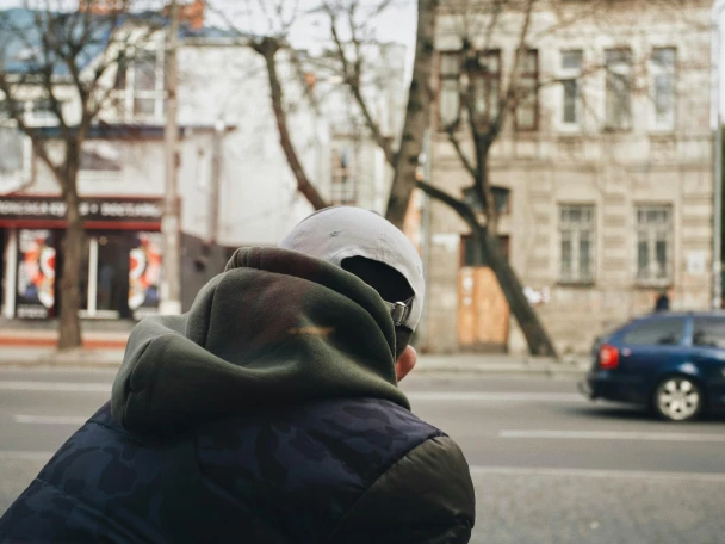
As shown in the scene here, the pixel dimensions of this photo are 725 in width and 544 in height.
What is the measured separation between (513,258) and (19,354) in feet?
43.1

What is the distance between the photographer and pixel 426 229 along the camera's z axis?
25.9 m

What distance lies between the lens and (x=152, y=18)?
69.5ft

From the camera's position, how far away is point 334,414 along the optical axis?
1.47m

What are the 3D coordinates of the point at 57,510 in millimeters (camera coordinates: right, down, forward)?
(-501, 391, 1516)

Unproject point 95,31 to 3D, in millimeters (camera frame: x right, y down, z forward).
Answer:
(-6249, -5634, 21636)

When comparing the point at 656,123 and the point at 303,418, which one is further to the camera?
the point at 656,123

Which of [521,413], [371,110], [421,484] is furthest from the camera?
[371,110]

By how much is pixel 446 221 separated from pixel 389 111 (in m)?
3.92

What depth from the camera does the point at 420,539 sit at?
1406mm

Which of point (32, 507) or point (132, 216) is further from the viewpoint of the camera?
point (132, 216)

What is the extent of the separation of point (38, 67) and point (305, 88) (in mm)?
6290

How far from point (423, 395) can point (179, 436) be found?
13.4 meters

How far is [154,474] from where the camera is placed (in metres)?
1.46

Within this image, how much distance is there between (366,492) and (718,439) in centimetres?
1020

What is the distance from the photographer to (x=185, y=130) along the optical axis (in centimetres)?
3128

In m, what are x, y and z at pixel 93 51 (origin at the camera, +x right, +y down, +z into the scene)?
(-9.43, -7.72, 32.37)

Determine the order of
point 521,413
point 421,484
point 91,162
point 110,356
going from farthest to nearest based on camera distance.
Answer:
1. point 91,162
2. point 110,356
3. point 521,413
4. point 421,484

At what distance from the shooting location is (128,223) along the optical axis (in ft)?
93.5

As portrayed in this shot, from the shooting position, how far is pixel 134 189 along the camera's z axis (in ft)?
99.5

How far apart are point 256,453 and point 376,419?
0.20 metres

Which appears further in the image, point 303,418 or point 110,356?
point 110,356

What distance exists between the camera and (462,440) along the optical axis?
10356 millimetres
